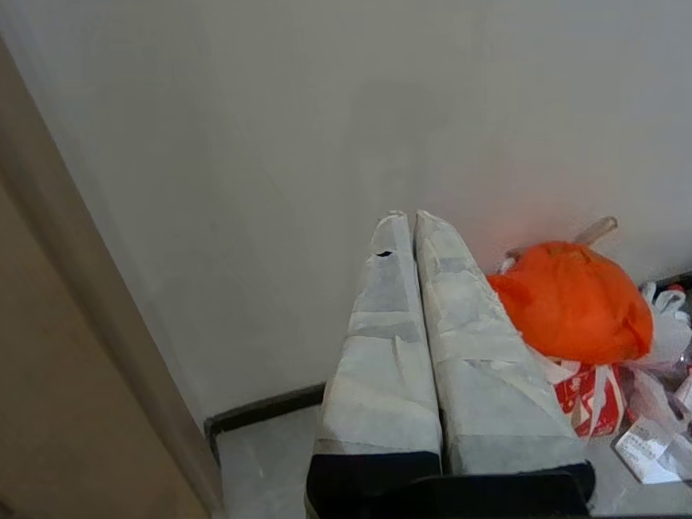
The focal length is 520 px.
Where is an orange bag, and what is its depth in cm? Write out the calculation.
Location: (579, 312)
Endpoints: (535, 246), (613, 362)
Apparent size = √((613 − 535)² + (362 − 246)²) = 140 px
Real size ≈ 19.6 cm
Distance from the camera = focal length × real size / apparent size = 520 × 19.6 / 140 = 72.8 cm
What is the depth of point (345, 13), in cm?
50.9
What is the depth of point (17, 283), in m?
0.402
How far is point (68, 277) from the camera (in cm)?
42.4
